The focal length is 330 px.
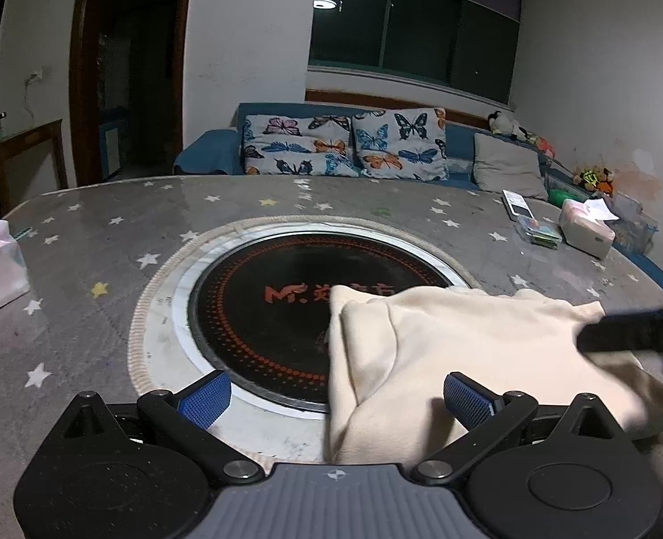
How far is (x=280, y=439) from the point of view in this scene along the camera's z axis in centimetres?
16.0

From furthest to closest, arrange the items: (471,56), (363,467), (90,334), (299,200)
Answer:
(471,56) → (299,200) → (90,334) → (363,467)

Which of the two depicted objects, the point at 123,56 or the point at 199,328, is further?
the point at 123,56

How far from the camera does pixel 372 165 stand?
6.089 ft

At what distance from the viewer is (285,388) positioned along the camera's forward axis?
19.2 cm

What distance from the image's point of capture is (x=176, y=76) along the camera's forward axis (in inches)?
65.36

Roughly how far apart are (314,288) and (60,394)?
220mm

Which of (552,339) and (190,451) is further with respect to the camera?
(552,339)

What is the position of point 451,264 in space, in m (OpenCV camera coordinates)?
(0.129, -0.007, 0.345)

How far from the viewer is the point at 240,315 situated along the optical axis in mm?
247

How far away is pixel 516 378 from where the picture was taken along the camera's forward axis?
0.177m

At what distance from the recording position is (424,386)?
159mm

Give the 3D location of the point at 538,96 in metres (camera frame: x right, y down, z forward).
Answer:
(1.868, -1.629, 2.313)

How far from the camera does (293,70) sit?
180.9 centimetres

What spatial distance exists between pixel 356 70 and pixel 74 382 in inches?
108.15

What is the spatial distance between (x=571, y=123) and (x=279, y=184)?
8.999ft

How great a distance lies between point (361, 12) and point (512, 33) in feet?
5.127

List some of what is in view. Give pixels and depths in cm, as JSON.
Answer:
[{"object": "round table", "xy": [113, 229], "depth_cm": 34.8}, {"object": "cream garment", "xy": [448, 350], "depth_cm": 18.6}, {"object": "black round cooktop", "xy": [269, 319], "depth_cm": 24.7}, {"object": "tissue pack", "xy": [586, 232], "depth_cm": 42.7}, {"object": "blue sofa", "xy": [211, 151], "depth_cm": 129.8}]
